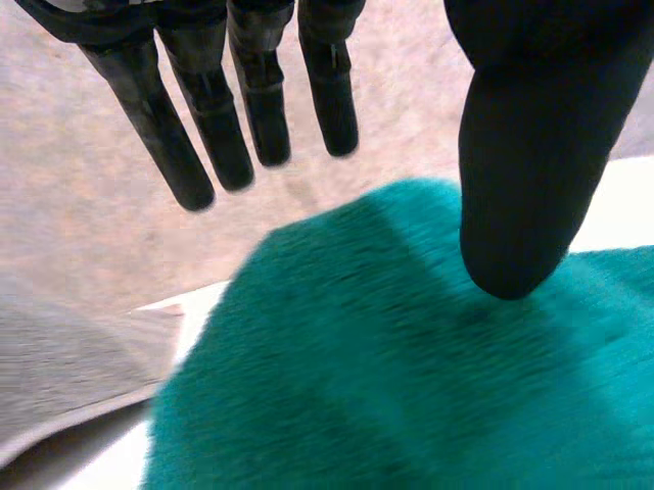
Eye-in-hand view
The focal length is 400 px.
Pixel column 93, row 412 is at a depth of 21.7 cm.
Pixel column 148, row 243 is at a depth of 60.9 cm.
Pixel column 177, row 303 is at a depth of 56.9 cm.
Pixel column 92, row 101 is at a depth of 56.6 cm.
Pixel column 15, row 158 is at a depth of 55.5 cm.
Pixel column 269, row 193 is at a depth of 64.1 cm.
